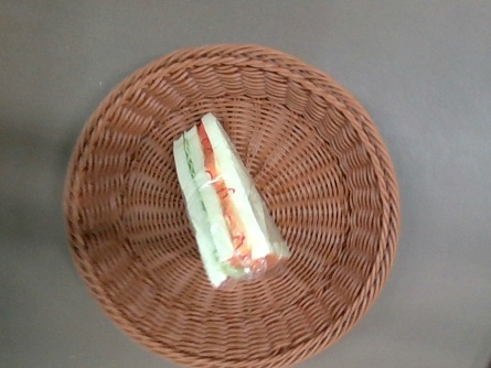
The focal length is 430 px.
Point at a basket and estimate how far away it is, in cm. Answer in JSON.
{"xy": [123, 176], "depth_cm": 40.5}
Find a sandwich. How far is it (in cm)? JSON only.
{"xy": [225, 205], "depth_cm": 32.2}
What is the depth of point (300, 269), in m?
0.42
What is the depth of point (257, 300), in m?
0.43
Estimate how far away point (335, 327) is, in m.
0.40
